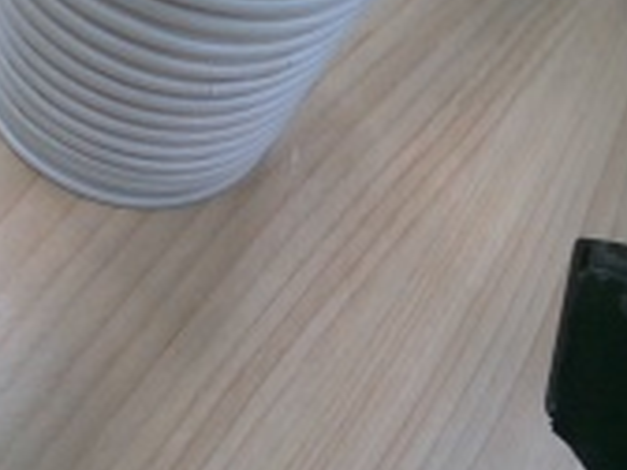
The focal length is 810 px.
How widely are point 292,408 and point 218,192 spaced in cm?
5.0

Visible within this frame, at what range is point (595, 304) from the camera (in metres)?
0.082

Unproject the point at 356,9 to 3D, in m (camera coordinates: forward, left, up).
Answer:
(0.143, -0.006, 0.038)

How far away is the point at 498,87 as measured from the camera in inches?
9.00

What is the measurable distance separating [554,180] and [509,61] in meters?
0.036

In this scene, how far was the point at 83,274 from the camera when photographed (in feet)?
0.530

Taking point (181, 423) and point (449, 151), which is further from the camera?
point (449, 151)

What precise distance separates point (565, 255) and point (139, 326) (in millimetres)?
108

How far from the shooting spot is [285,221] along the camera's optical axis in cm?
18.6

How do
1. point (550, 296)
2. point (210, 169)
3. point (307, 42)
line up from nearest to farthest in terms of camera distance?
1. point (307, 42)
2. point (210, 169)
3. point (550, 296)

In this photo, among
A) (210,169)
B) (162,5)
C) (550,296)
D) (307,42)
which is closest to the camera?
(162,5)

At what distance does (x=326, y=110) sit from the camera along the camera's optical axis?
0.204 metres

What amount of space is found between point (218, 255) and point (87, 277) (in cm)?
2.9

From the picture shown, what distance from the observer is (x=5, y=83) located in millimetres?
154

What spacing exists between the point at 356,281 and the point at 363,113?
0.045 meters

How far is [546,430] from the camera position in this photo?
18.9 cm

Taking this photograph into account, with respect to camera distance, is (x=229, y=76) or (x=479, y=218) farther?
(x=479, y=218)

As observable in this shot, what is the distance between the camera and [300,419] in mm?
167

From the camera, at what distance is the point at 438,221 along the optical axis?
20.2 cm

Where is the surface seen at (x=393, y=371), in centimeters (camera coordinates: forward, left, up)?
(18.1, -1.6, -2.9)

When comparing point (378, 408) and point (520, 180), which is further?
point (520, 180)

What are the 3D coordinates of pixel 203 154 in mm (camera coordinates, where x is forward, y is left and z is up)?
(159, 22, 16)

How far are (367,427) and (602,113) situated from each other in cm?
11.8
